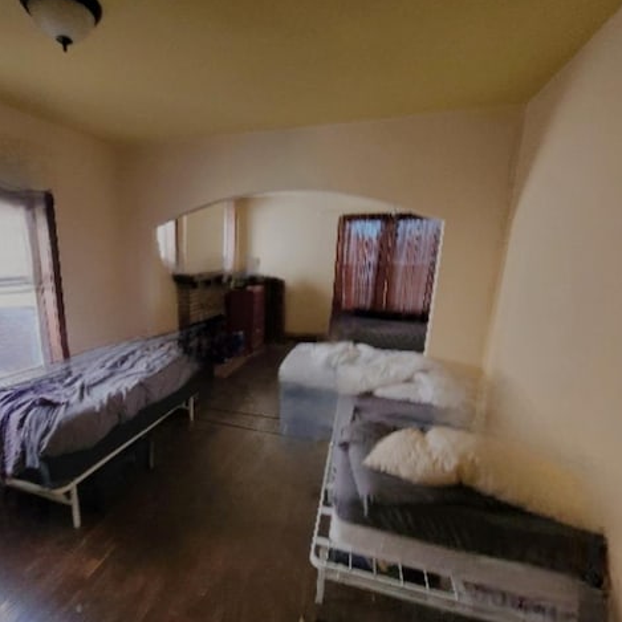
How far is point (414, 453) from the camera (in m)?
1.226
